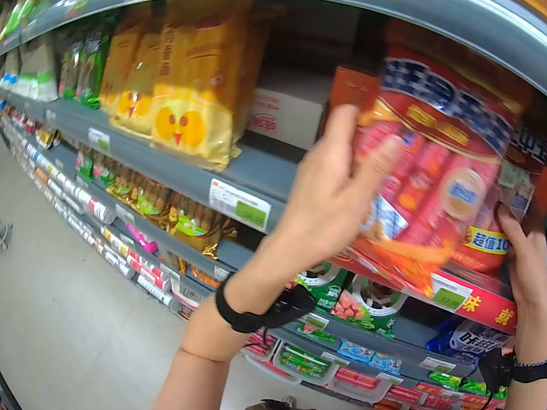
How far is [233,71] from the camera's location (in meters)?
0.270

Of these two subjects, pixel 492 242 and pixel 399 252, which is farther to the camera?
pixel 492 242

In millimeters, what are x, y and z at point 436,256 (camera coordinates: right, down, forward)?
(130, 41, 181)

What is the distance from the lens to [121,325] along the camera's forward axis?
1.243 meters

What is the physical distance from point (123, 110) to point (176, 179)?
158 millimetres

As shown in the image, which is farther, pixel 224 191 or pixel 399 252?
pixel 224 191

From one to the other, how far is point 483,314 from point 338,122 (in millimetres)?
283

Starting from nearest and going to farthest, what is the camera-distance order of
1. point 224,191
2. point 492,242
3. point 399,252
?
point 399,252, point 492,242, point 224,191

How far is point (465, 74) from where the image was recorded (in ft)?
0.433

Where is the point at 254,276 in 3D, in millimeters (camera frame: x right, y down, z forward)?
(-16, 58, 211)

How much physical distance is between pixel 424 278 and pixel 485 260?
0.110 m

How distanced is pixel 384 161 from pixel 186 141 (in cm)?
23.1

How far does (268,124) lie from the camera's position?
35.4 cm

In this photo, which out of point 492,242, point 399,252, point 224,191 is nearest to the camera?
point 399,252

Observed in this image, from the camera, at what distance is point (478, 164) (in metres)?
0.154

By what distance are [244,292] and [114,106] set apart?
0.388 metres

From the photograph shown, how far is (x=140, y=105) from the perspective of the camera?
33.9 centimetres

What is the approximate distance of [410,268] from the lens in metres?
0.192

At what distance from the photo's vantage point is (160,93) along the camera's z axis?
0.294 meters

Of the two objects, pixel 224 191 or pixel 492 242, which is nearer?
pixel 492 242

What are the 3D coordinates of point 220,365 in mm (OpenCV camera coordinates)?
(-66, 192, 274)

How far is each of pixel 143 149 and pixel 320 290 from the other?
1.205ft

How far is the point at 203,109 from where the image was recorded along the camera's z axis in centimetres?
27.8
